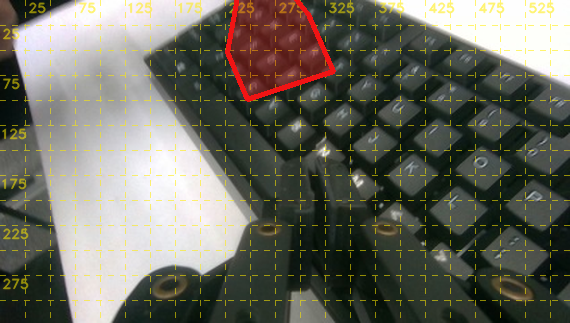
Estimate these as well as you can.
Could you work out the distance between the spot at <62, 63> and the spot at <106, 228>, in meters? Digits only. 0.177
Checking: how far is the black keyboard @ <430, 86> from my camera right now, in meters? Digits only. 0.128
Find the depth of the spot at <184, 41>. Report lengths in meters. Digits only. 0.190
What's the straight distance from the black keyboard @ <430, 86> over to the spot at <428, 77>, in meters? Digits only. 0.004
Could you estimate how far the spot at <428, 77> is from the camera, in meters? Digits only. 0.129
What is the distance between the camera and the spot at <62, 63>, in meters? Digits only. 0.243
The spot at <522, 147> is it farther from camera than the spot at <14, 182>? No
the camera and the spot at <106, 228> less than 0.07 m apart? No
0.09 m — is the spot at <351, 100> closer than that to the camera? No
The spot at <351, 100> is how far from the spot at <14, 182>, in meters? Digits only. 1.437
